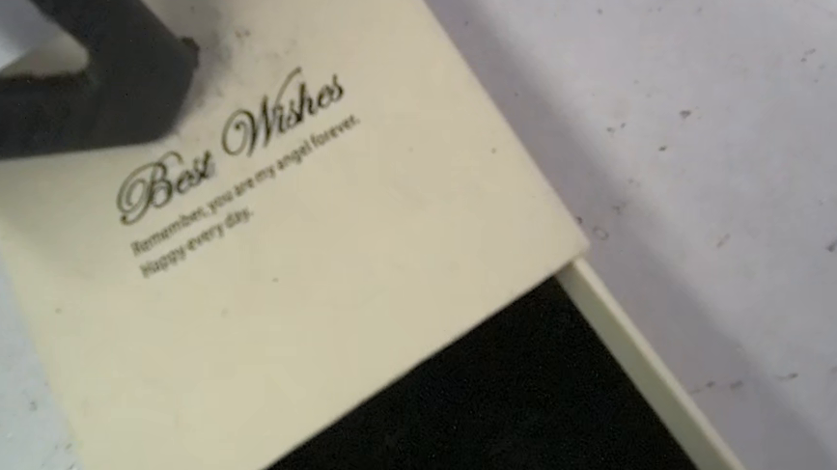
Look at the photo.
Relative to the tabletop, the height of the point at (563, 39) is 0.0 centimeters.
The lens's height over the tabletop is 13.1 centimeters.
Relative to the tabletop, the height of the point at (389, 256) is 3.1 centimeters.
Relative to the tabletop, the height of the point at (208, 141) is 3.3 centimeters.
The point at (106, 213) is 3.3 centimeters above the tabletop.
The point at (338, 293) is 3.1 centimeters above the tabletop.
